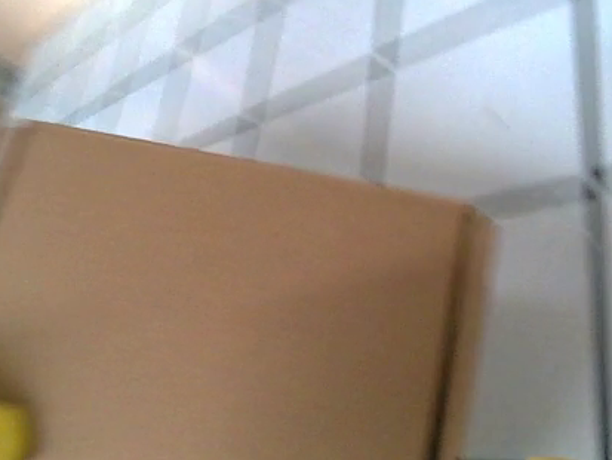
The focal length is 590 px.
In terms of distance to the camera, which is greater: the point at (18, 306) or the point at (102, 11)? point at (102, 11)
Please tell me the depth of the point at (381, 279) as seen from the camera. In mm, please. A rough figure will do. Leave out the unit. 165
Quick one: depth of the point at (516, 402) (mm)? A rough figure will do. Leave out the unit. 192
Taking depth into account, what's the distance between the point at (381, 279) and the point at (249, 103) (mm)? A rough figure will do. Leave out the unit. 244
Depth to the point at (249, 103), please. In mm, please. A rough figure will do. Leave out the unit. 383
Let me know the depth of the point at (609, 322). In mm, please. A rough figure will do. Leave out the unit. 184
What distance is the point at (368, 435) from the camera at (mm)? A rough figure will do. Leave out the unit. 152
